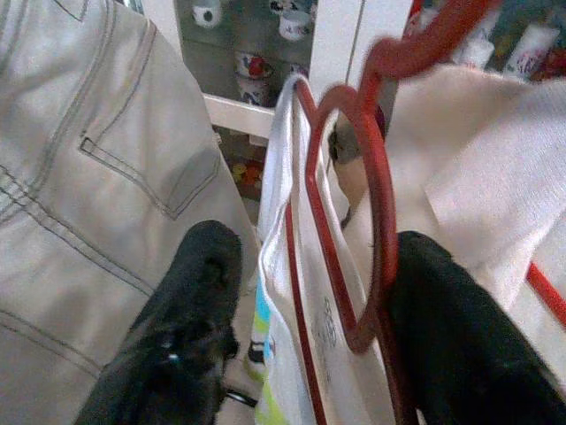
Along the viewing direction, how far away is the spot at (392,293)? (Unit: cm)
Approximately 8.1 cm.
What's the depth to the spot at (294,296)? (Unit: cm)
21.1 cm or so.
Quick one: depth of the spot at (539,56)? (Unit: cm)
Roughly 54.1 cm from the viewpoint.
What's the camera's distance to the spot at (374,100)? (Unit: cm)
8.2 cm.
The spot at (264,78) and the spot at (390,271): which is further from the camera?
It's the spot at (264,78).
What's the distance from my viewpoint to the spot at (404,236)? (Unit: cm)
Around 8.2 cm.
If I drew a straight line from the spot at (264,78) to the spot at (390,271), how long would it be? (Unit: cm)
Straight line: 74.2 cm.
